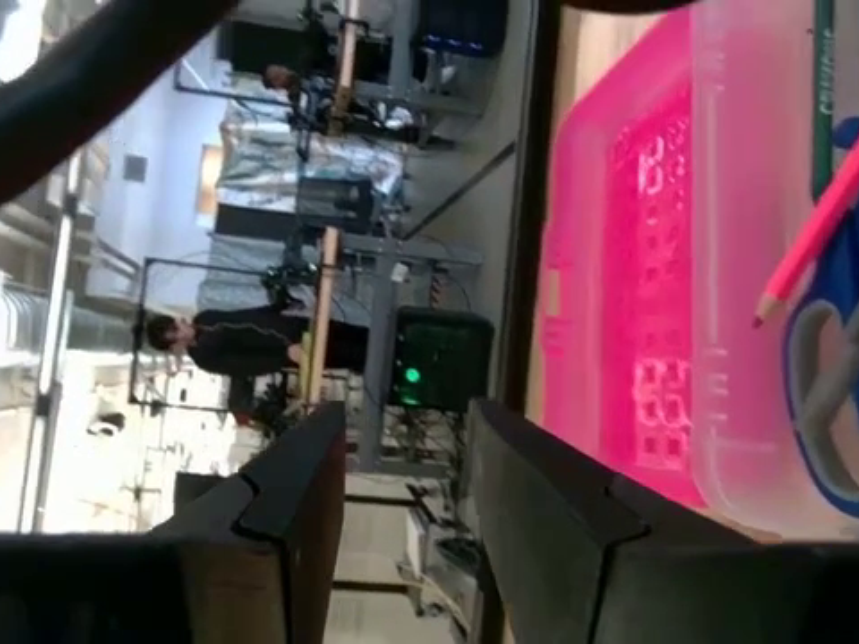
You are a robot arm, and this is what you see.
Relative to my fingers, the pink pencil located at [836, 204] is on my right.
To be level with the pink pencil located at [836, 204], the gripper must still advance 0.082 m.
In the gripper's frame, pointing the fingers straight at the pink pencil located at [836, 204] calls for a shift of 0.136 m to the right and 0.031 m up.
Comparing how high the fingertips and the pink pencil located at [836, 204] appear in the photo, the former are lower.
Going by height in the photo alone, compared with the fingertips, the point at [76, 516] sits lower.
